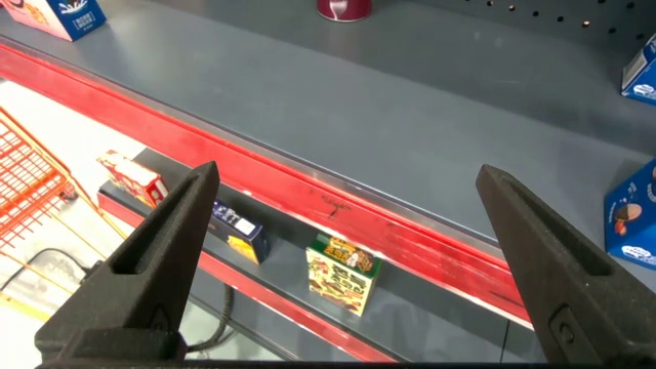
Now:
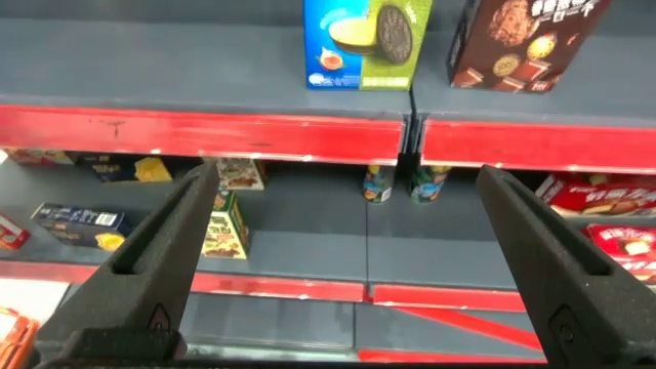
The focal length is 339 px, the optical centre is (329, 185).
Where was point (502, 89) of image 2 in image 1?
out of view
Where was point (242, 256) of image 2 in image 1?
[357, 313]
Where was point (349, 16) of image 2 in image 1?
out of view
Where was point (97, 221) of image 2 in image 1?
[237, 225]
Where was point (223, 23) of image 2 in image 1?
[472, 106]
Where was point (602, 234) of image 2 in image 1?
out of view
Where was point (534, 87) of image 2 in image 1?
out of view
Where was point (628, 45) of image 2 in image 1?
out of view
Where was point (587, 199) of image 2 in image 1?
out of view
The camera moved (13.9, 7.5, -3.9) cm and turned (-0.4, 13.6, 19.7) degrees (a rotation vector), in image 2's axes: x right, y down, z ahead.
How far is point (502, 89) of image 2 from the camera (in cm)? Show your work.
Match in image 1: out of view, so can't triangulate
Depth ≈ 30.1 cm
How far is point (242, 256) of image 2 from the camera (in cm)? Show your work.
Match in image 1: (357, 313)
Lens distortion: small
Corrected for the turn = (357, 313) rotated by (0.4, -13.6, -19.7) degrees = (319, 306)
Parallax in x = 319 − 242 = 77 px
Pixels from centre = 319 − 329 = -10 px
Depth = (focal length × move right − pixels from centre × move ahead) ÷ parallax = (339 × 13.9 − (-10) × (-3.9)) ÷ 77 = (4712.1 − 39) ÷ 77 = 4673.1 ÷ 77 = 60.7 cm
